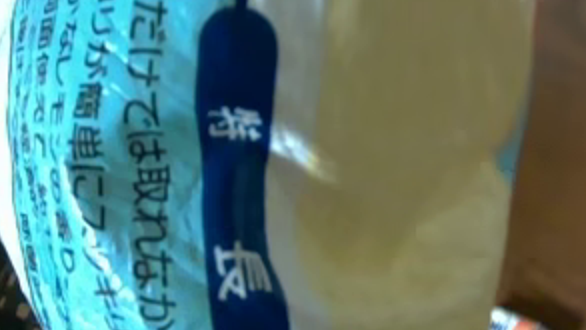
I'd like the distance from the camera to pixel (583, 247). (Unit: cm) 37.8 cm
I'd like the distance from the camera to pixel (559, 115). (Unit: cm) 44.5 cm
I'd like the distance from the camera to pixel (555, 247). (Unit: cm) 39.3 cm
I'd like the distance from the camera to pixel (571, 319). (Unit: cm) 36.0 cm
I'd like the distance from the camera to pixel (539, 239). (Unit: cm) 40.5 cm
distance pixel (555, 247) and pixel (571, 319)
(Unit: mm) 48 mm
